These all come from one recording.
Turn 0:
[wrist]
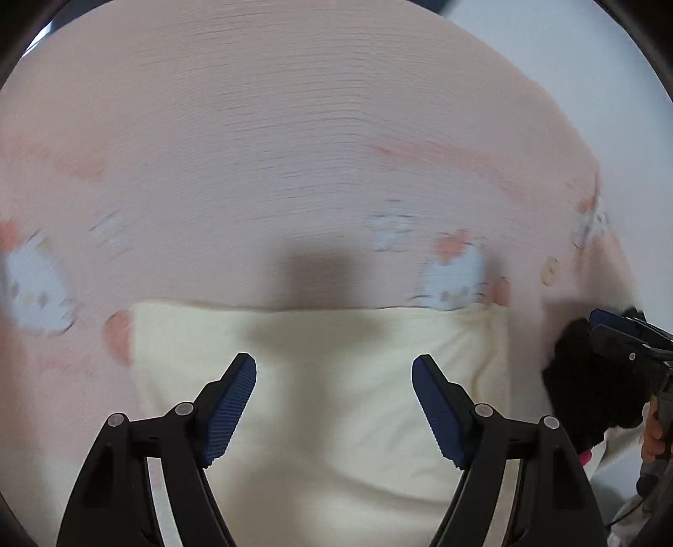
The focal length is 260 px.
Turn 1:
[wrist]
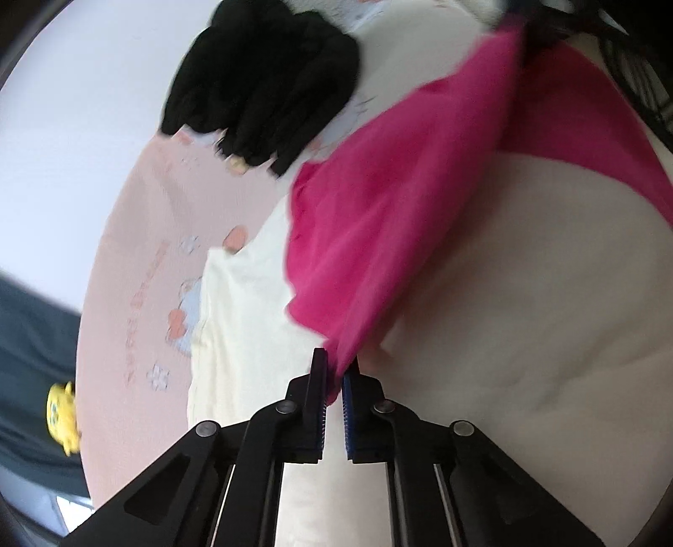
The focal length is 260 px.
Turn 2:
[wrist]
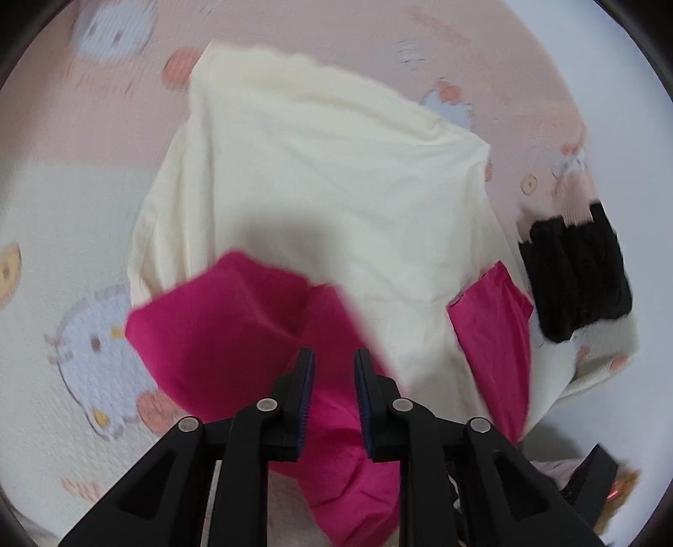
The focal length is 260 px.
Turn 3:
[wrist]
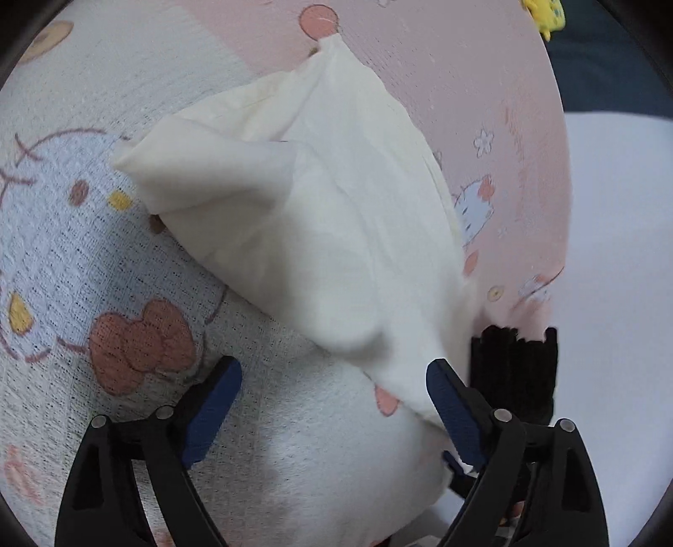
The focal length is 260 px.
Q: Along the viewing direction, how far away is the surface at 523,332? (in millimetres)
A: 741 millimetres
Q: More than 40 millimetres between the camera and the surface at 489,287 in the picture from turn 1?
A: yes
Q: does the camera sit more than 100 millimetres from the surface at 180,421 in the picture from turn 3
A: no
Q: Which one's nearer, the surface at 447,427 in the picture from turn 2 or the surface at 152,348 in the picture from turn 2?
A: the surface at 447,427 in the picture from turn 2
